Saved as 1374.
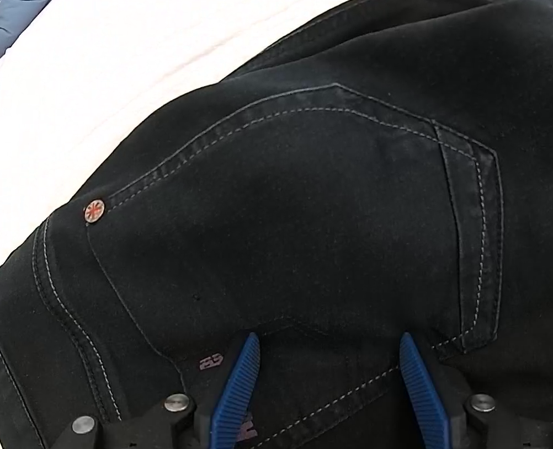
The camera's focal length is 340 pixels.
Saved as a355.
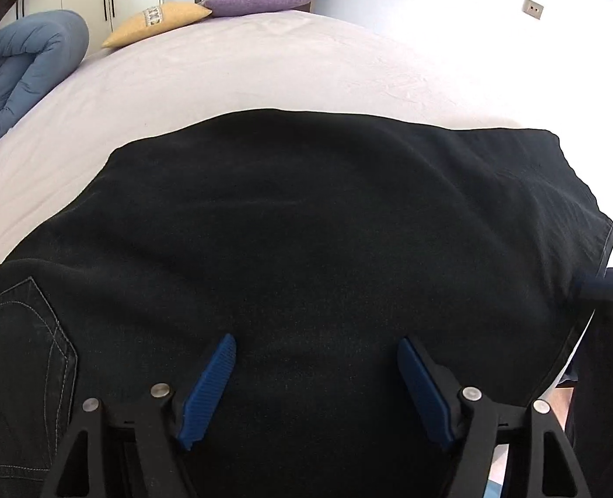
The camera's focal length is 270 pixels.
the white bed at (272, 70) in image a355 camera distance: 0.270 meters
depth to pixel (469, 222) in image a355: 0.147 meters
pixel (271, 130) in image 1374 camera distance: 0.121 meters
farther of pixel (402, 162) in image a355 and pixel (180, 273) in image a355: Pixel (402, 162) in image a355
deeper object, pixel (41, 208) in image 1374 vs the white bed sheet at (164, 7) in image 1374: The white bed sheet at (164, 7) in image 1374
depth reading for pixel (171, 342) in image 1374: 0.124 meters
